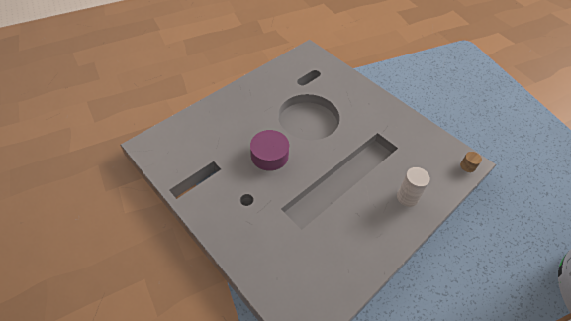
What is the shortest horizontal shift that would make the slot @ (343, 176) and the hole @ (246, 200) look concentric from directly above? Roughly 0.069 m.
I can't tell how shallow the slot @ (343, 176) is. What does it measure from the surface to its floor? Roughly 0.009 m.
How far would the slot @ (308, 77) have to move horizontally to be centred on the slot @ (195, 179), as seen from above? Roughly 0.133 m.
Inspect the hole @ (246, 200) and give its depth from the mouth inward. Roughly 0.010 m.
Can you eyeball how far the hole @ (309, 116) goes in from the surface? Roughly 0.010 m.
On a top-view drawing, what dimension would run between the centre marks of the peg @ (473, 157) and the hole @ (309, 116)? Roughly 0.121 m.
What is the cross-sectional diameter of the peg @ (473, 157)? Roughly 0.011 m.
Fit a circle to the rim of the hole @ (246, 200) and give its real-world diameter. Roughly 0.009 m.
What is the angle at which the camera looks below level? Roughly 54 degrees.
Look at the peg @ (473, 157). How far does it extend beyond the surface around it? Roughly 0.011 m.
